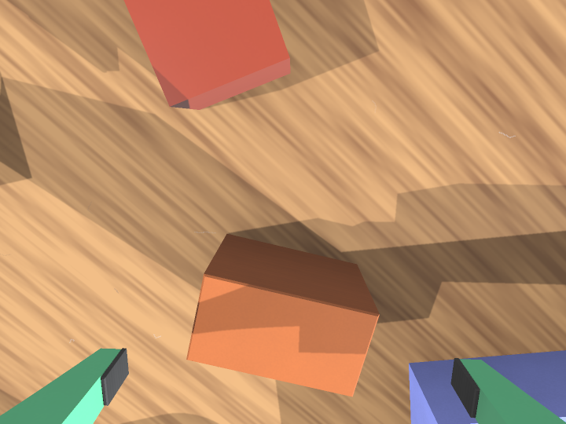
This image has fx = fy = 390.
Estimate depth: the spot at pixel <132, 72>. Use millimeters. 168mm
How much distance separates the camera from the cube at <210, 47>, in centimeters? 12.5cm
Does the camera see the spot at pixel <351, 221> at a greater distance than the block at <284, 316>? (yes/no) yes
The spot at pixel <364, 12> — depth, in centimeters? 16.0cm
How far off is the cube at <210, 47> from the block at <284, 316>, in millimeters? 94mm
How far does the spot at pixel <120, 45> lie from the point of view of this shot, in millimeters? 166mm
